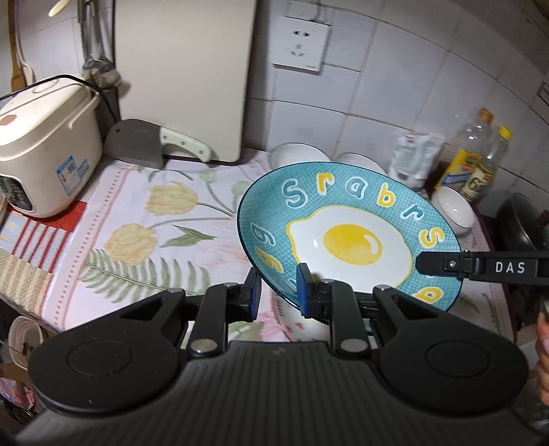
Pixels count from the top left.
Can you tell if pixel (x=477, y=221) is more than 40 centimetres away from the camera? Yes.
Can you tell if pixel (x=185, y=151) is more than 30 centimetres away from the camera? Yes.
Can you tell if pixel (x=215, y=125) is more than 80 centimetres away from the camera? No.
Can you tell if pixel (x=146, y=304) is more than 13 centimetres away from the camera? No.
